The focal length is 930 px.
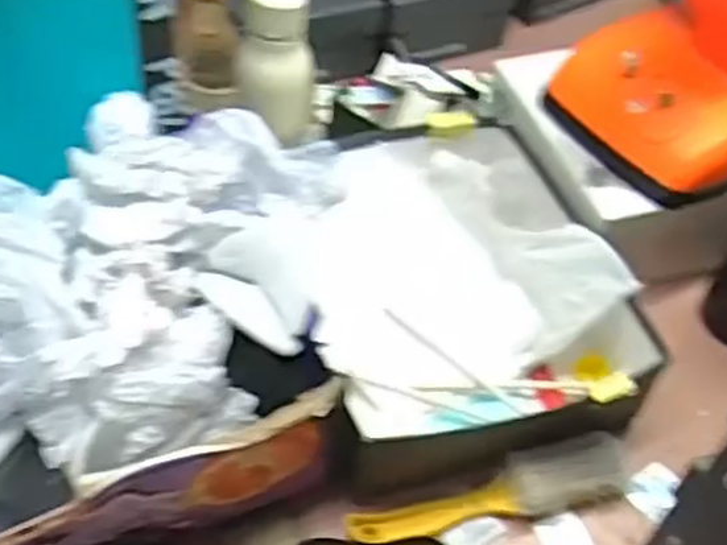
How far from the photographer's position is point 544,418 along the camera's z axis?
0.72m

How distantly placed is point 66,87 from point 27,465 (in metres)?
0.28

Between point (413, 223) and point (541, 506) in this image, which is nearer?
point (541, 506)

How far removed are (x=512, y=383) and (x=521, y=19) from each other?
1.662 feet

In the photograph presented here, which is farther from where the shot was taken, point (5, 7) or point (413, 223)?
point (413, 223)

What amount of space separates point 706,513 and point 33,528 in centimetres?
39.4

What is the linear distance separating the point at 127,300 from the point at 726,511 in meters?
0.38

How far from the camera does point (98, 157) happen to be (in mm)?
634

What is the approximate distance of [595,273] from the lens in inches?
29.63

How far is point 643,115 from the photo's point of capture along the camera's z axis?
2.623 feet

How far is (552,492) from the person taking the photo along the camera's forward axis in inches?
27.49

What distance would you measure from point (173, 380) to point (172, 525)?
138 millimetres

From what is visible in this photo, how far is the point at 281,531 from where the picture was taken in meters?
0.70

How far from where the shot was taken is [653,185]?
793mm

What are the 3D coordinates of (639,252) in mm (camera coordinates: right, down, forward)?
(266, -19, 916)

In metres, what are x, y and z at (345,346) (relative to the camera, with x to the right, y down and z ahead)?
(-0.017, 0.066, 0.831)

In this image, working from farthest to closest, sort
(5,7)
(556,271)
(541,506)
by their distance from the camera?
(556,271)
(541,506)
(5,7)

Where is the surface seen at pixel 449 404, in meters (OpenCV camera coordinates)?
(0.069, 0.106, 0.749)

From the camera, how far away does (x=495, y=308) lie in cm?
80.5

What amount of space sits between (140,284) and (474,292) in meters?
0.32

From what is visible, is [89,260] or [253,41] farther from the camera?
[253,41]

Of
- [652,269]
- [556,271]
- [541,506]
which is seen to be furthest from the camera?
[652,269]

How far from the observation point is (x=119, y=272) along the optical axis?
0.64 meters
